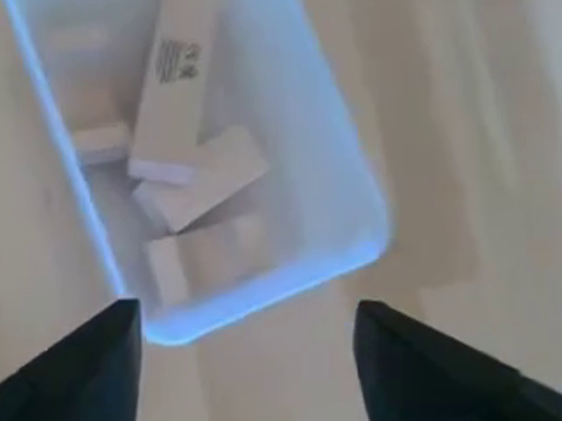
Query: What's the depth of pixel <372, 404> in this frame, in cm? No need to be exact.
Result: Somewhere near 10 centimeters.
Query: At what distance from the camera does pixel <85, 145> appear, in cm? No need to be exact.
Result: Roughly 26 centimeters from the viewpoint.
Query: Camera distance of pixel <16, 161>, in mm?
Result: 268 millimeters or so.
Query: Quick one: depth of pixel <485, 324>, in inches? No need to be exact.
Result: Roughly 14 inches.
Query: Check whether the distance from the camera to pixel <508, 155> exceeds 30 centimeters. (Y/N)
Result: Y
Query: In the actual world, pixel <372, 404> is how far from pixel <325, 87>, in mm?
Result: 193 millimeters or so.
